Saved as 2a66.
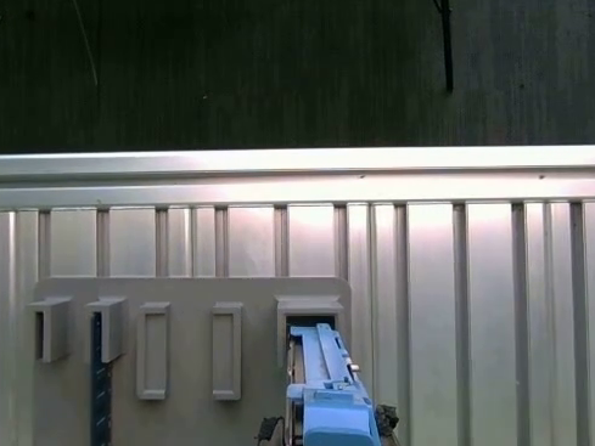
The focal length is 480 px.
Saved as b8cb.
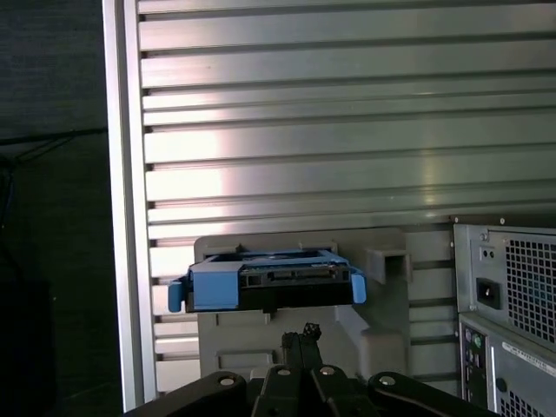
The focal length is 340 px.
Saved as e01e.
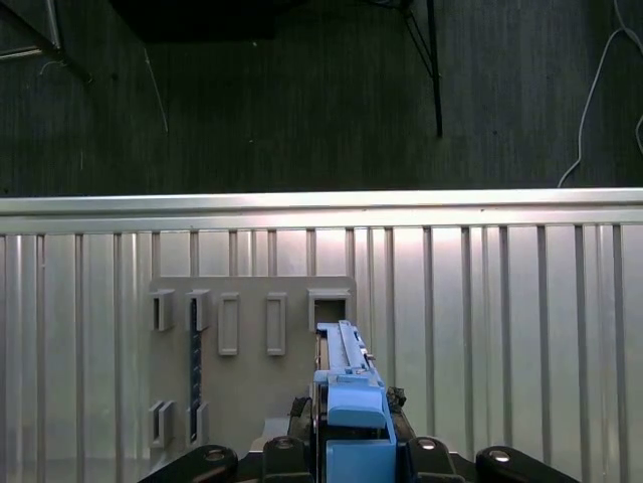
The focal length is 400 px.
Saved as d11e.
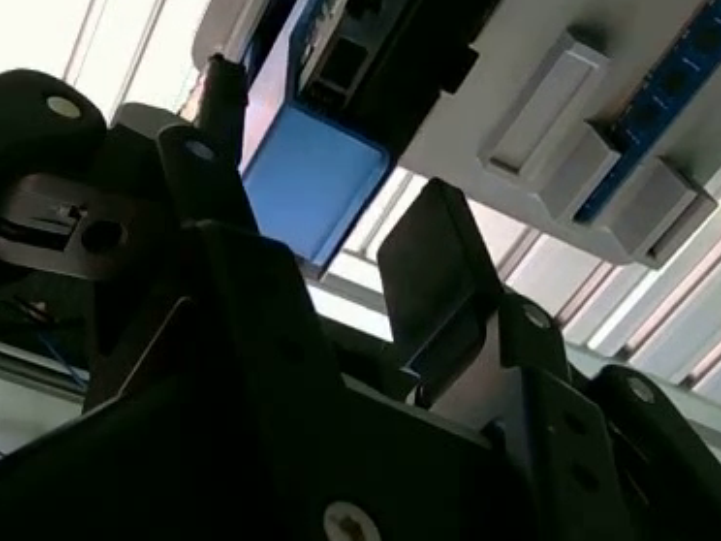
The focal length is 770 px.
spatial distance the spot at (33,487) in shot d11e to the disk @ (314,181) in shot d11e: 8.5 centimeters.
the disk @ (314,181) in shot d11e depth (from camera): 13.7 centimeters.
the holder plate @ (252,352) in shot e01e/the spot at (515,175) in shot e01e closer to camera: The holder plate @ (252,352) in shot e01e.
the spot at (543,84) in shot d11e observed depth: 28.1 centimeters.
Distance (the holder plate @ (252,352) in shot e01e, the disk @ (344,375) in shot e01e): 26.4 centimeters.
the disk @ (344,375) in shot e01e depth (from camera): 14.5 centimeters.
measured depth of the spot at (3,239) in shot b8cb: 115.2 centimeters.
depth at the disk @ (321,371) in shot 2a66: 18.1 centimeters.
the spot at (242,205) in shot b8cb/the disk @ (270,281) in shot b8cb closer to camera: The disk @ (270,281) in shot b8cb.
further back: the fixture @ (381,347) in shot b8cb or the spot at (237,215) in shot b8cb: The spot at (237,215) in shot b8cb.
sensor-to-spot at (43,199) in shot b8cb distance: 115.3 centimeters.
